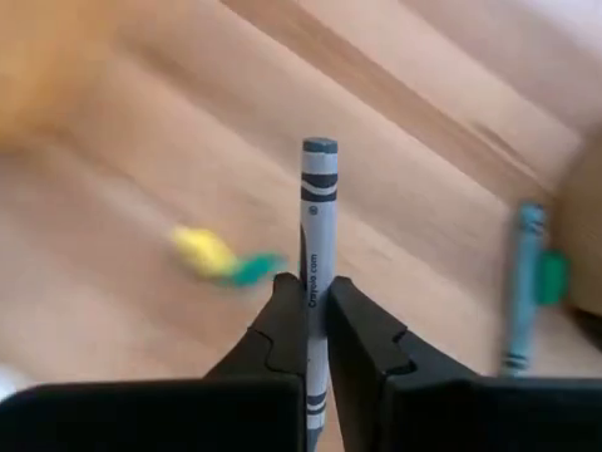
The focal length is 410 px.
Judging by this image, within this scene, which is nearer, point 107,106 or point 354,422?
point 354,422

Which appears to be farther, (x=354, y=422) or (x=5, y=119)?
(x=5, y=119)

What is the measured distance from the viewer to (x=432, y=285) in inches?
7.48

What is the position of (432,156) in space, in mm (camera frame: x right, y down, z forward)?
(60, -32, 188)

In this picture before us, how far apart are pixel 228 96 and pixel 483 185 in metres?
0.12

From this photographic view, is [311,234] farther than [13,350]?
No

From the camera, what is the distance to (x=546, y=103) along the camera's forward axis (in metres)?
0.19

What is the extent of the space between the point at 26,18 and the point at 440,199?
0.20m

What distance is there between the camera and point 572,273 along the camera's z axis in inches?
7.12

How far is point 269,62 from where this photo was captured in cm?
18.1

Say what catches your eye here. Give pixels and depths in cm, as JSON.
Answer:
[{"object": "green crayon", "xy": [523, 291], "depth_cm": 18.7}, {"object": "grey crayon", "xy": [316, 251], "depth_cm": 9.7}]

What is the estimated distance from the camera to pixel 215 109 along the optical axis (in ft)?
0.59

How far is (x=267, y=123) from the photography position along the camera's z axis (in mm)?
182

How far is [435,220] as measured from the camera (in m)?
0.19

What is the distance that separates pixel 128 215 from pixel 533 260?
0.18 metres

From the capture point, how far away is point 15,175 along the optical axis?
0.18m

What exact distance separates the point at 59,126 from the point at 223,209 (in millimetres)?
82

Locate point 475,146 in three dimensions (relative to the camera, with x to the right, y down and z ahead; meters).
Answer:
(0.080, -0.036, 0.189)
